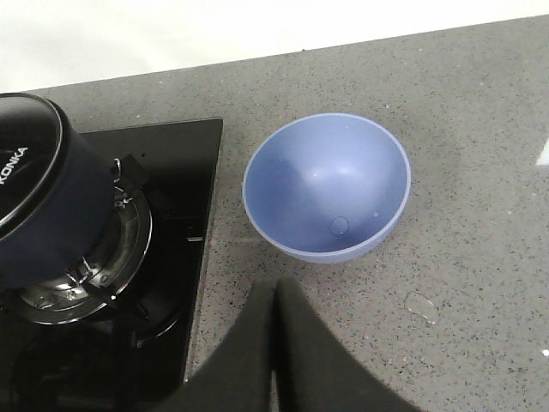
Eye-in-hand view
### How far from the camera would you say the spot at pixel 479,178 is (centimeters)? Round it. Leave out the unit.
42

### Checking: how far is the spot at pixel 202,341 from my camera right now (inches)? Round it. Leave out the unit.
16

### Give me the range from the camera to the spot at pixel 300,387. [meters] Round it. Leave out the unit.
0.07

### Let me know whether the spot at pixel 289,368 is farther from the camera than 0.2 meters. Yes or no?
No.

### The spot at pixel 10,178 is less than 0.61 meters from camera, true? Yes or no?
Yes.

